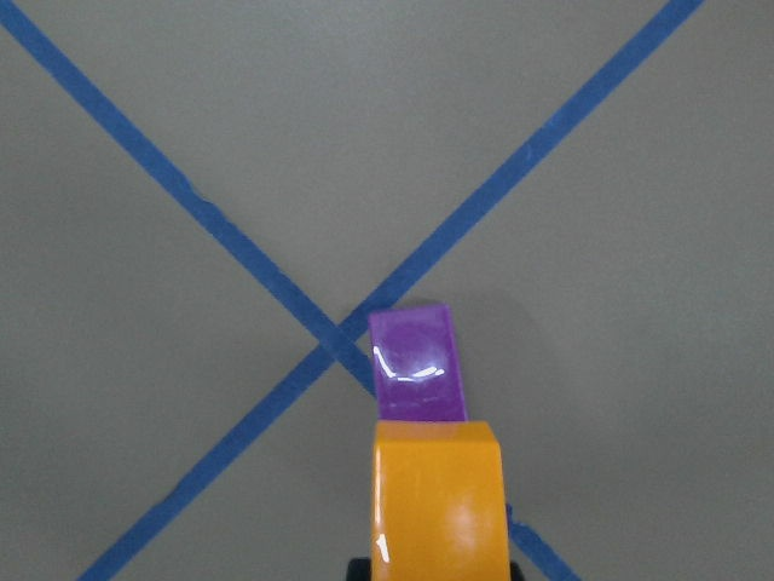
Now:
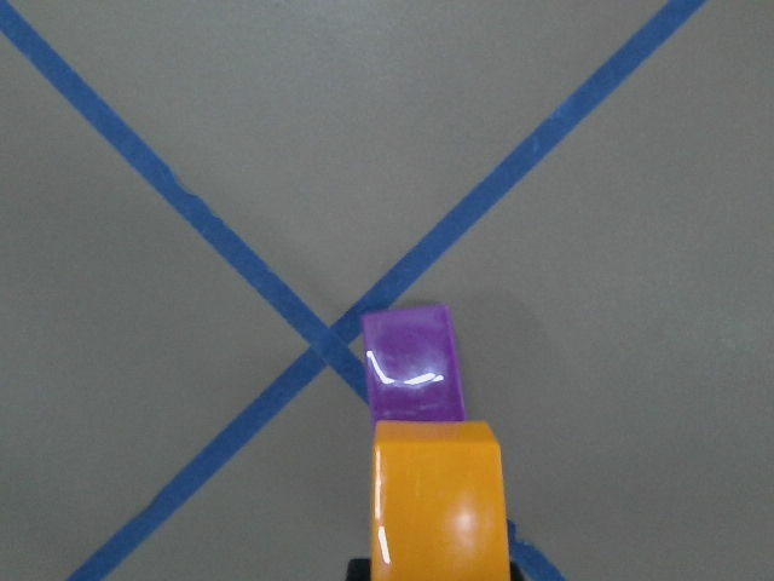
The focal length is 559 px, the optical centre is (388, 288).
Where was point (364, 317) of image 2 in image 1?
[370, 315]
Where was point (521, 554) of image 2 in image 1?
[517, 535]
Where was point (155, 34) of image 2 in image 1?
[169, 49]
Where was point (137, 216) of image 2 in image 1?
[155, 222]
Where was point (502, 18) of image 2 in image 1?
[498, 33]
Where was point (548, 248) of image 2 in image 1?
[542, 250]
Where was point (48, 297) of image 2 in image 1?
[72, 299]
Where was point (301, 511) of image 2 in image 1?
[313, 496]
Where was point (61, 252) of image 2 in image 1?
[83, 256]
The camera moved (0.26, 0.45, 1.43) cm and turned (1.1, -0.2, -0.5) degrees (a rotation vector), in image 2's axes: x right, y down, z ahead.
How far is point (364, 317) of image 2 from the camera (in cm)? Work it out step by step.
Match in image 1: (370, 315)
Lens distortion: small
Corrected for the turn = (370, 315) rotated by (-1.1, 0.2, 0.5) degrees = (372, 326)
Parallax in y = 326 - 317 = 9 px, too small to triangulate
Depth ≈ 19.6 cm
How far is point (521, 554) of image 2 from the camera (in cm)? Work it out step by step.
Match in image 1: (517, 535)
Lens distortion: small
Corrected for the turn = (517, 535) rotated by (-1.1, 0.2, 0.5) degrees = (518, 549)
Parallax in y = 549 - 554 = -5 px, too small to triangulate
Depth ≈ 21.4 cm
